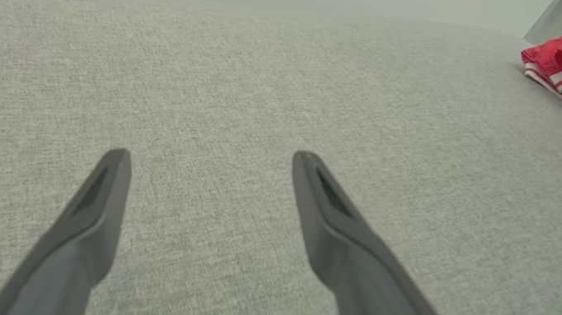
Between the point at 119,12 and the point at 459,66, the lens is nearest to the point at 119,12.
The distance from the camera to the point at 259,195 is 0.18 m.
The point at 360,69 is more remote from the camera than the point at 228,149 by 0.12 m.
